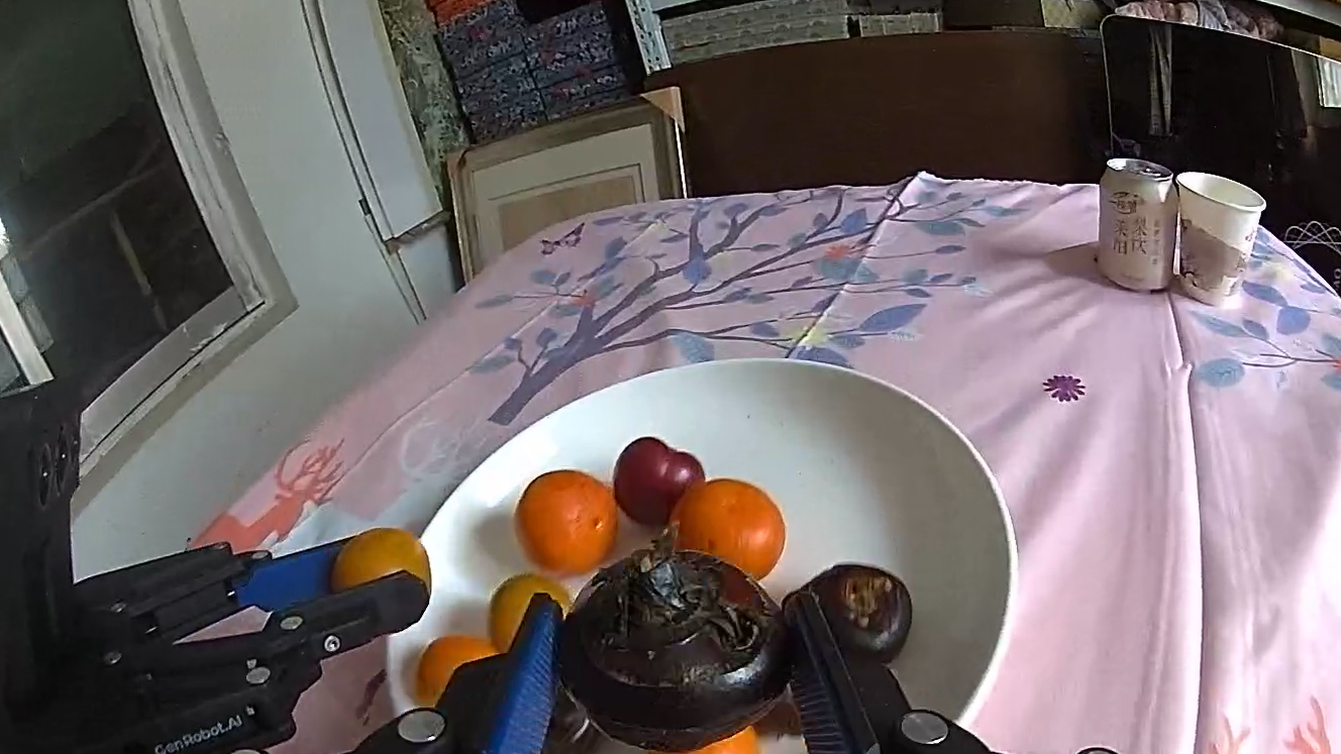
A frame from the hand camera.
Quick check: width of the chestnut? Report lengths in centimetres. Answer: Roughly 4.1 centimeters.
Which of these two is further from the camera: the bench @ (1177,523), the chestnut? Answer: The bench is farther.
